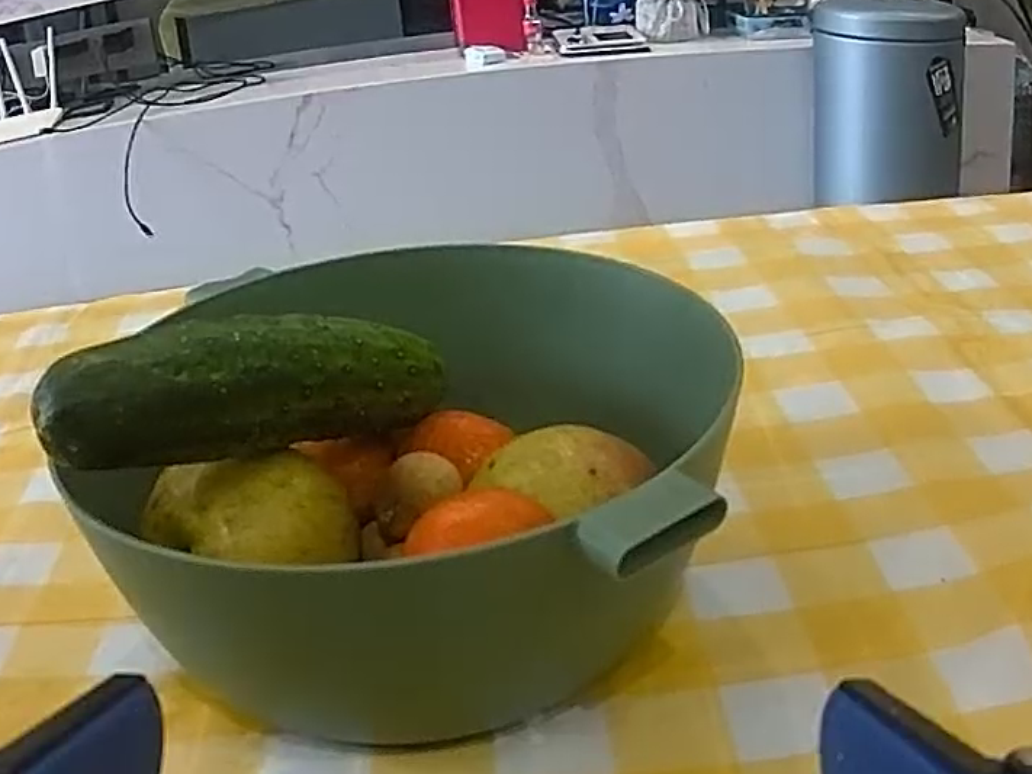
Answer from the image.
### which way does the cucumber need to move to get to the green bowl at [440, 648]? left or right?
right

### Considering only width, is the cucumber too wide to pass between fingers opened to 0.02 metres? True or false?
true

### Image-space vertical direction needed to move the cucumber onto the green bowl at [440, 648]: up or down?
down

